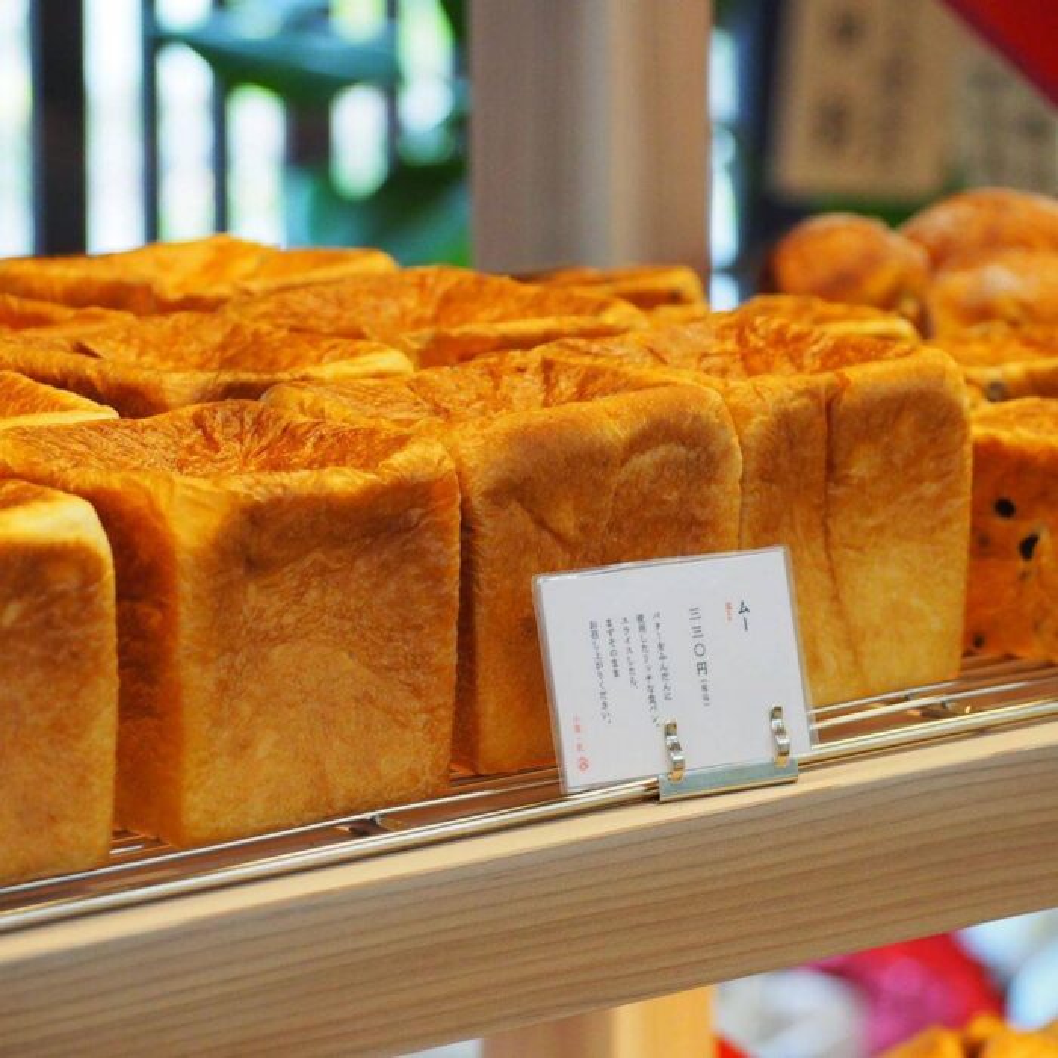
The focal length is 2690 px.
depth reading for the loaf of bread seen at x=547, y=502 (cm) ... 93.6
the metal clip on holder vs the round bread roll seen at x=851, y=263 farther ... round bread roll
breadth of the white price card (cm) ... 8.4
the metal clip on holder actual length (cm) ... 4.5
